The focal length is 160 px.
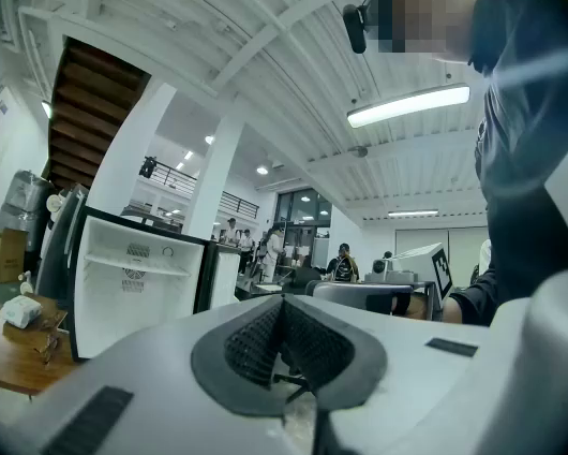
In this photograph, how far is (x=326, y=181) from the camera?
3.220 metres

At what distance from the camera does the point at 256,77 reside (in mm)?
1355

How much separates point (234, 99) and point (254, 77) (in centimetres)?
36.9

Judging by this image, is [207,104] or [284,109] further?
[284,109]

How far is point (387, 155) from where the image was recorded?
1960 millimetres

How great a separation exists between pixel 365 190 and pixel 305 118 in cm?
230.6

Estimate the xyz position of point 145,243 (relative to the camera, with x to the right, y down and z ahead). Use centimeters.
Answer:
(-57.6, 7.2, 54.4)

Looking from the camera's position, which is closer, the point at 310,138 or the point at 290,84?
the point at 290,84

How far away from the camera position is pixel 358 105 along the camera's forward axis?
1506 millimetres

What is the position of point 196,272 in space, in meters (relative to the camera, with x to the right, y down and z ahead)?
(-0.319, 0.167, 0.540)

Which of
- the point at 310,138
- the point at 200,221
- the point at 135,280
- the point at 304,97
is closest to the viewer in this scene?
the point at 135,280

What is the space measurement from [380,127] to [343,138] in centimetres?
55.2

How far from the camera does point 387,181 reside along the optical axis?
2.947m

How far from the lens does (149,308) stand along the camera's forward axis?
0.541 metres

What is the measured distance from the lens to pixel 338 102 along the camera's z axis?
1.370 metres

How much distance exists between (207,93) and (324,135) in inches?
64.86

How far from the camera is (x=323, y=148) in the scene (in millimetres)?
2417

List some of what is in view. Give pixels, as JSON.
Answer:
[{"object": "white shelf", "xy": [136, 263]}]
